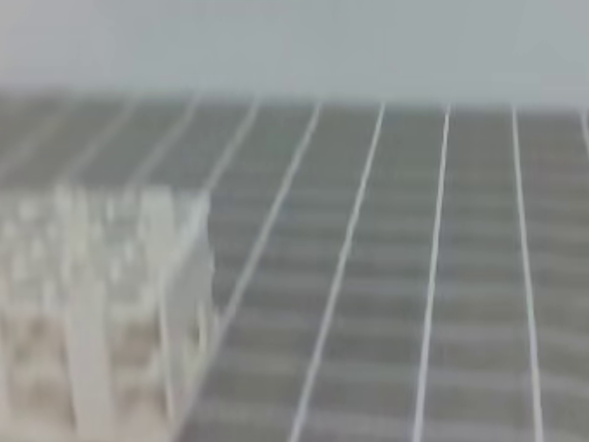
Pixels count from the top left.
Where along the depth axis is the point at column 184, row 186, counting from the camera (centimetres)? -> Approximately 65.2 centimetres.
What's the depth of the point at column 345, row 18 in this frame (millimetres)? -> It's 782 millimetres away.
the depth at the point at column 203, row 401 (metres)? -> I'd estimate 0.444 metres.
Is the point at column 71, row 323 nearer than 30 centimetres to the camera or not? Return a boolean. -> false
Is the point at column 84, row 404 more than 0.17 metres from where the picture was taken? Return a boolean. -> true
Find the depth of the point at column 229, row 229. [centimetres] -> Depth: 59.6 centimetres.
